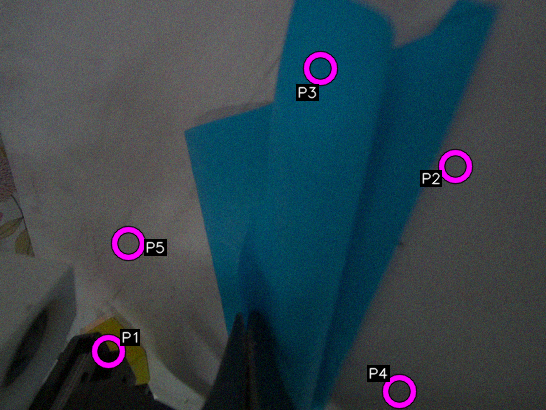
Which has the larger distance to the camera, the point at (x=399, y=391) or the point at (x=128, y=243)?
point at (x=128, y=243)
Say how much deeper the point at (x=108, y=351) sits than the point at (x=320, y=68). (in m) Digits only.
0.065
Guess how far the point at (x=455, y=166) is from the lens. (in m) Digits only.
0.052
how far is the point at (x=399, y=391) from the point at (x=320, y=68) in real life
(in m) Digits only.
0.087
